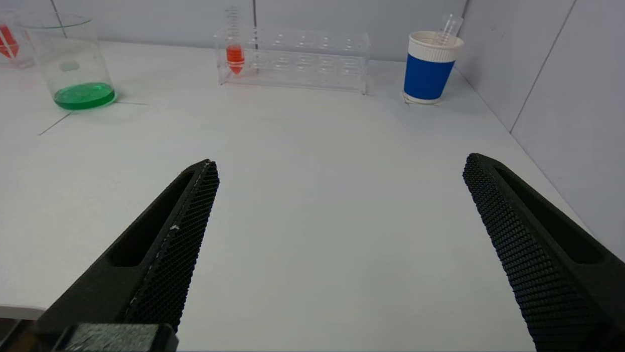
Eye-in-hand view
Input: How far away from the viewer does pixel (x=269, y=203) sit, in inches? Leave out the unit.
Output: 12.3
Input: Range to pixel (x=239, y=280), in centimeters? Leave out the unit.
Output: 24.4
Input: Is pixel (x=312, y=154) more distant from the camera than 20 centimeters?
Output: Yes.
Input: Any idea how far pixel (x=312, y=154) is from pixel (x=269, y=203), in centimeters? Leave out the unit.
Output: 9.4
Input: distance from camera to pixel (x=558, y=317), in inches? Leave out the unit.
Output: 2.8
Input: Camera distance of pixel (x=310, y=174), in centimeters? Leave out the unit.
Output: 35.2
